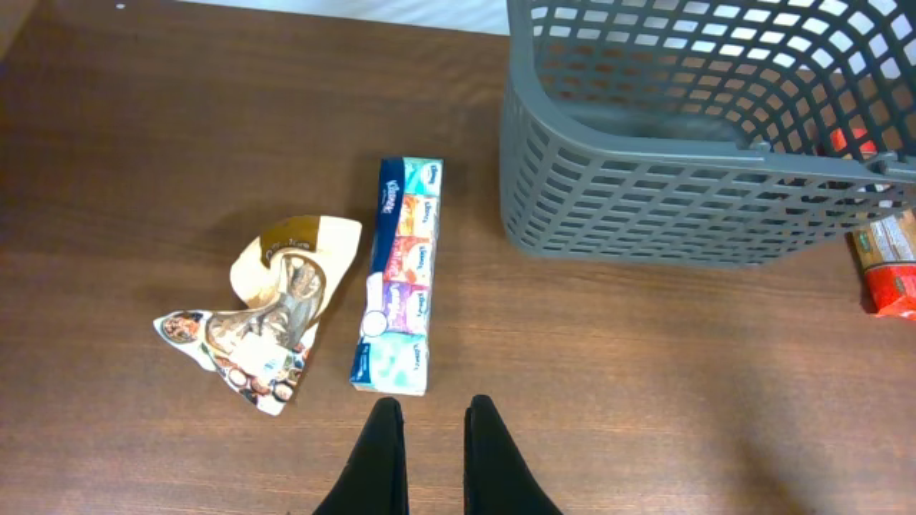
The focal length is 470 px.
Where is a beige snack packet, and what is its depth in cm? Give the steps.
Pixel: (249, 344)
Edges: (214, 370), (327, 216)
Span in the image = √((327 − 214)² + (370 − 216)²) = 191 px
Real span ≈ 19.1 cm
Distance = focal length × real span ÷ span in the image = 470 × 19.1 ÷ 191 = 47.0 cm
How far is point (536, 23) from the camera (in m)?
0.542
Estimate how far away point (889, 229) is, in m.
0.616
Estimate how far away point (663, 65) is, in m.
0.604
